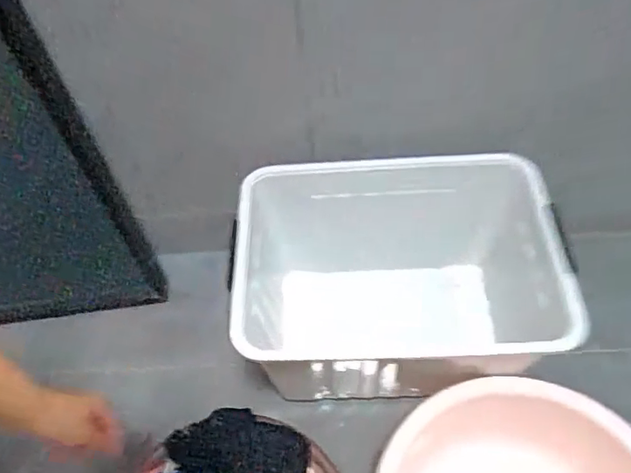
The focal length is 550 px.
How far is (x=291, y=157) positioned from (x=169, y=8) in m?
0.31

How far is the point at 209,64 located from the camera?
75.7 centimetres

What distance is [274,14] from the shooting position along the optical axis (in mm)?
642

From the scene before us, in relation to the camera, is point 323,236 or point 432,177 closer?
point 432,177

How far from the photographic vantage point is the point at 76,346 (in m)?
1.00

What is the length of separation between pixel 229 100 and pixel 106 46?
18.1 cm

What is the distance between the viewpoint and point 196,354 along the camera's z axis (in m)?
0.97

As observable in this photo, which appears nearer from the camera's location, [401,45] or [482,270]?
[401,45]

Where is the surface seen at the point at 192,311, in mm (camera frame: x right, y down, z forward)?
(-226, 138, 1005)

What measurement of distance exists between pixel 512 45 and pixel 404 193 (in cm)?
29.0

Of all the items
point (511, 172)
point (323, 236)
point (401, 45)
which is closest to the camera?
point (401, 45)

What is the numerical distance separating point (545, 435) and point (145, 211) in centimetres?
76.3

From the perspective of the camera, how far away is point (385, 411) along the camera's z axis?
906 mm

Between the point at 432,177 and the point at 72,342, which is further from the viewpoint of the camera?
the point at 72,342

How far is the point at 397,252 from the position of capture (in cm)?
96.1

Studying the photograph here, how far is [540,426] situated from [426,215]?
1.158 ft

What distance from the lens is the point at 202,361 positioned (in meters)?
0.97

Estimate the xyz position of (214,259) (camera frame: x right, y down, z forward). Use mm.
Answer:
(-202, 46, 1096)

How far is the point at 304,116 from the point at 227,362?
1.466ft

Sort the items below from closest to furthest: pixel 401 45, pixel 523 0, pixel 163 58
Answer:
pixel 523 0, pixel 401 45, pixel 163 58

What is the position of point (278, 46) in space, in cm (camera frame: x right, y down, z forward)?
(-4.7, -24.1, 69.8)

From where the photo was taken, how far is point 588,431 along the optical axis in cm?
75.6

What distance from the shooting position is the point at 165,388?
96.8 centimetres
